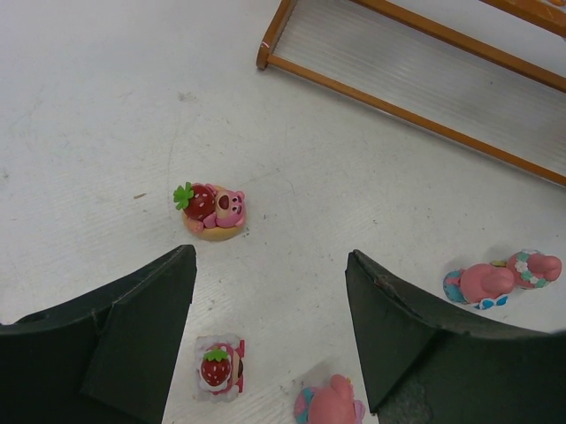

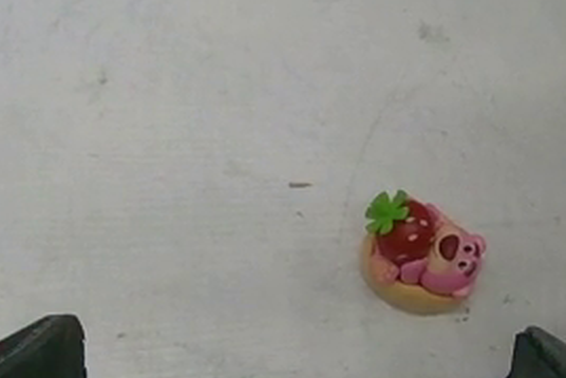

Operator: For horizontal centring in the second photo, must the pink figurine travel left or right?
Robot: left
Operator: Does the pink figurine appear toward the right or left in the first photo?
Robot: right
